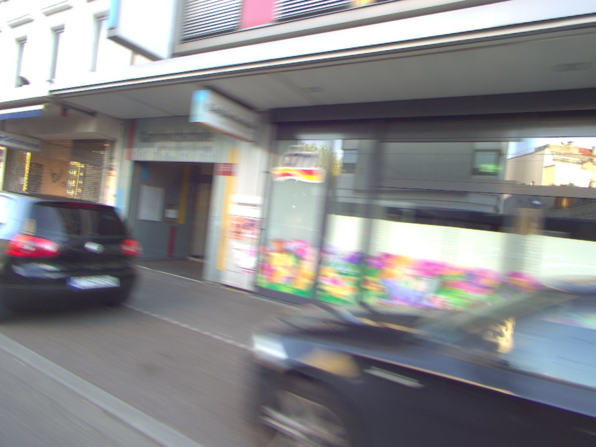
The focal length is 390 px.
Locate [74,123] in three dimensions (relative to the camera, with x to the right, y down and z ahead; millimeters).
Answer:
(-5598, -2416, 10019)

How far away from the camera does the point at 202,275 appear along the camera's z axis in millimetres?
9114

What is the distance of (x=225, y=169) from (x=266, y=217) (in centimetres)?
146

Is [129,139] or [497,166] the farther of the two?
[129,139]

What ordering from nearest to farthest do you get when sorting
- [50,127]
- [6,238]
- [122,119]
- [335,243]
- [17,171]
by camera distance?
[6,238], [335,243], [122,119], [50,127], [17,171]

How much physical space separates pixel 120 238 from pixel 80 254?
2.16 ft

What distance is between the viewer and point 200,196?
11963 mm

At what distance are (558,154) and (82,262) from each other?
684 centimetres

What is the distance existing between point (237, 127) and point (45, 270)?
385 cm

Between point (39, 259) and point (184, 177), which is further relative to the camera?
point (184, 177)

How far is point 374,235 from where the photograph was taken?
6370 millimetres

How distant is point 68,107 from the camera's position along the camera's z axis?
9.02m

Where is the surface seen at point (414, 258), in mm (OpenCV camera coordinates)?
(1791, 524, 6014)

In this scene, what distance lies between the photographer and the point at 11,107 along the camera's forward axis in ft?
33.3

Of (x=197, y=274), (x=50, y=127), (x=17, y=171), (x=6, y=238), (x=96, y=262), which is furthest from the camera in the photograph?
(x=17, y=171)

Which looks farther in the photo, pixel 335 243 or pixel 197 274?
pixel 197 274

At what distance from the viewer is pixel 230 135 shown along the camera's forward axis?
7.07m

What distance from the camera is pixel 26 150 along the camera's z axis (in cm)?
1140

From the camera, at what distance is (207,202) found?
1224cm

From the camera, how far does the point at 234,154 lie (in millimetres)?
7947

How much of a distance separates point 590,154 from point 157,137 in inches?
330

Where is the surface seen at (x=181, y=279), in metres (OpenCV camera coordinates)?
(-2.50, 1.15, 8.44)

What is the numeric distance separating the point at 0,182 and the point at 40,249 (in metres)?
11.8
